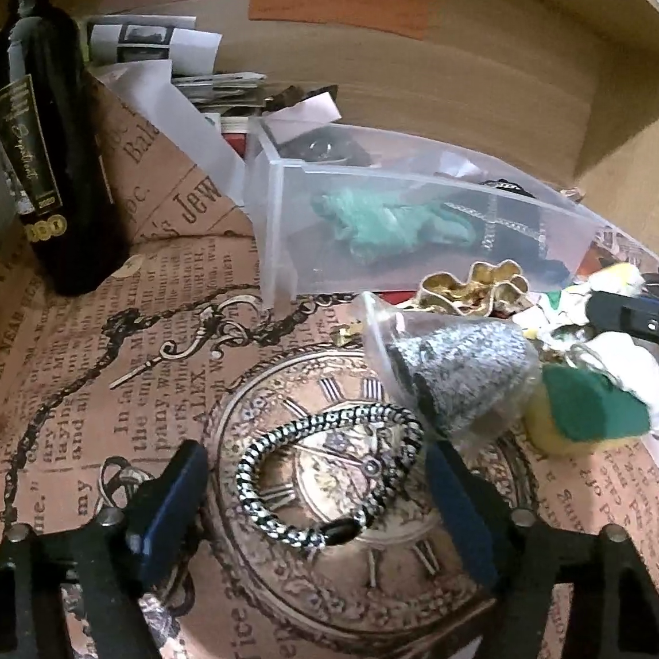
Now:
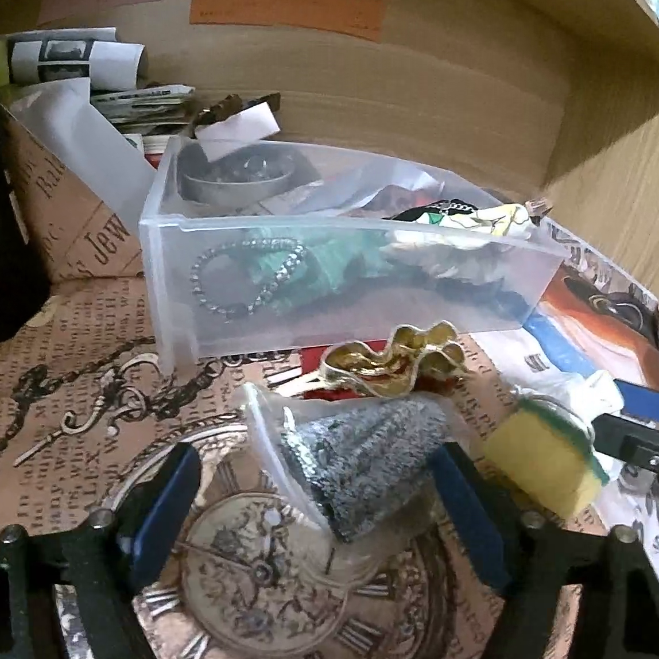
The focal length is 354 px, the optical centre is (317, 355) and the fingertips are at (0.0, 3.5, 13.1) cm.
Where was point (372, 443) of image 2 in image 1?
[466, 346]
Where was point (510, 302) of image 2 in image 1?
[553, 268]
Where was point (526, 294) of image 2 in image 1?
[567, 262]
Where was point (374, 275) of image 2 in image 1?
[440, 241]
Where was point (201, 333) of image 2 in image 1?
[302, 272]
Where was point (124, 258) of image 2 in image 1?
[213, 217]
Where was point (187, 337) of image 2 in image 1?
[290, 275]
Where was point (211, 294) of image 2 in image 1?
[317, 234]
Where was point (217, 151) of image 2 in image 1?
[289, 132]
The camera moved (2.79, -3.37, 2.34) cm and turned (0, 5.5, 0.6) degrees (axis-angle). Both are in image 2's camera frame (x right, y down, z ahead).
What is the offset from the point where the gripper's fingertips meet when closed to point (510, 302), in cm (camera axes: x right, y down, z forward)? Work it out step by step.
Same point in image 1: (553, 268)
Lens distortion: too large to triangulate
Estimated depth ≈ 21.3 cm
Right of the camera ≈ 13.2 cm
Down from the camera ≈ -3.7 cm
From the fingertips = (right, down, depth) − fingertips = (13.2, -3.7, 21.3) − (0.0, 3.5, 13.1) = (13.2, -7.2, 8.2) cm
Between the fingers? no
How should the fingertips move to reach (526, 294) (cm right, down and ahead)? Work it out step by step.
Same point in image 1: (567, 262)
Lens distortion: too large to triangulate
Estimated depth ≈ 21.3 cm
Right of the camera ≈ 14.6 cm
Down from the camera ≈ -4.3 cm
From the fingertips = (right, down, depth) − fingertips = (14.6, -4.3, 21.3) − (0.0, 3.5, 13.1) = (14.6, -7.8, 8.2) cm
Between the fingers? no
